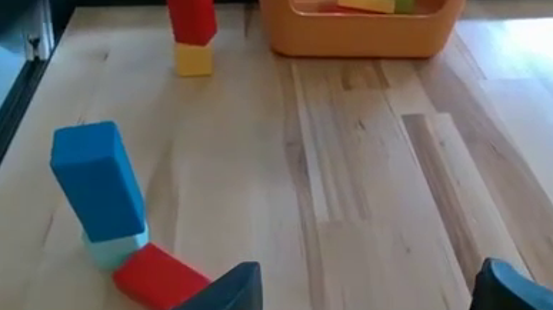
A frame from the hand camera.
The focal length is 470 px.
Q1. If y coordinates were measured upward from the bottom edge of the photo, which of the pale teal block located at 112,250 or the blue block located at 90,162 would have the larger y?
A1. the blue block

Q2. Suppose a cable pulls the blue block located at 90,162 and the yellow-orange block located at 192,56 toward the lens at the same speed. Does the yellow-orange block located at 192,56 arrive first?
A2. no

